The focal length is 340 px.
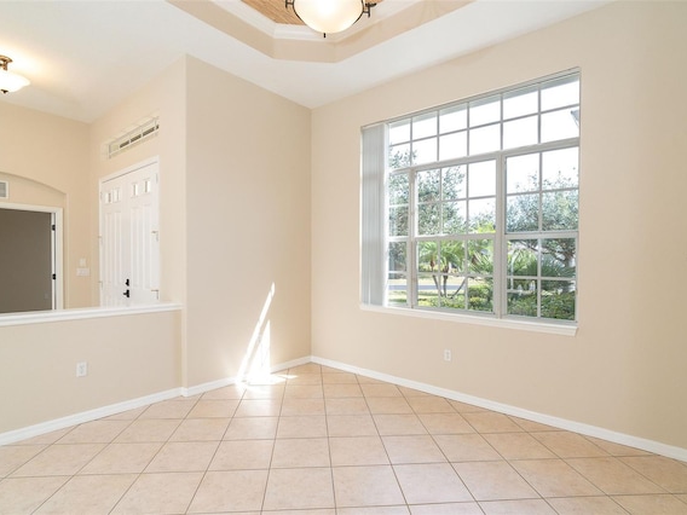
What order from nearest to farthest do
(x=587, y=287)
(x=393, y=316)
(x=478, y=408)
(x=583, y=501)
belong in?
1. (x=583, y=501)
2. (x=587, y=287)
3. (x=478, y=408)
4. (x=393, y=316)

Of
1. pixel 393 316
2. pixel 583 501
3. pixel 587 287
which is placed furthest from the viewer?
pixel 393 316

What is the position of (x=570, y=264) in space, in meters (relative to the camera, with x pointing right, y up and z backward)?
(1.92, -0.06, -2.91)

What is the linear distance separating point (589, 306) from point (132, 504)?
11.1 ft

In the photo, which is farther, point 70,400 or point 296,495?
point 70,400

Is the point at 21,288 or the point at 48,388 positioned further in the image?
the point at 21,288

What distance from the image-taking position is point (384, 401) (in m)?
3.39

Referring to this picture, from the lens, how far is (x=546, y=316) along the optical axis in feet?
9.96

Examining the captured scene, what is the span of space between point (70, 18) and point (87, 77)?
1125 millimetres

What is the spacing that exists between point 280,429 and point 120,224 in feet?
11.2

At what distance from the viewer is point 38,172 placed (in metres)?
4.73

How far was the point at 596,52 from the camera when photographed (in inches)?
107

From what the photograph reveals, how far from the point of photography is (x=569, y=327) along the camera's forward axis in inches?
112

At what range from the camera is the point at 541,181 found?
10.1 feet

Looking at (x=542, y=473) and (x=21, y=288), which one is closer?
(x=542, y=473)

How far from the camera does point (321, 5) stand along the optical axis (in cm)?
217

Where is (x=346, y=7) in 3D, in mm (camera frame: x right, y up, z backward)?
(19, 1609, -2212)

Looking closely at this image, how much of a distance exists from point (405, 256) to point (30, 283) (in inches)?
284

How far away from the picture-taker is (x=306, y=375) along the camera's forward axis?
416 cm

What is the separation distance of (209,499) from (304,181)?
362cm

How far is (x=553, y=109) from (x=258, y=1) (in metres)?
2.80

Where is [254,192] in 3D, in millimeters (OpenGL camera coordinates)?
(-1050, 765, -4054)

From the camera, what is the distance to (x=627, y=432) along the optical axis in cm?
257
